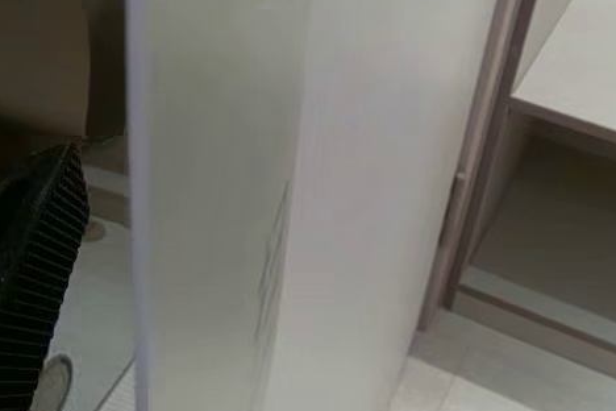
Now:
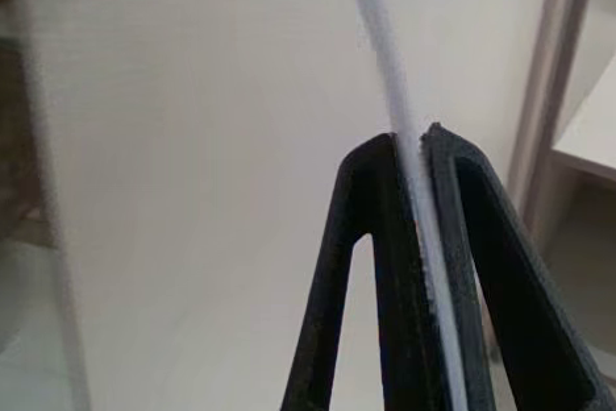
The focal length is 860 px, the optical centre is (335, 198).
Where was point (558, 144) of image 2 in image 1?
[517, 91]
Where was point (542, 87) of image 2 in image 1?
[506, 34]
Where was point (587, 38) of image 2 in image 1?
out of view
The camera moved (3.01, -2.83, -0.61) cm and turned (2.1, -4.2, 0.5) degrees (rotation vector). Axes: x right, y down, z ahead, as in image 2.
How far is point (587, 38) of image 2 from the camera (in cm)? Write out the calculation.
Match in image 1: out of view, so can't triangulate
Depth ≈ 101.6 cm
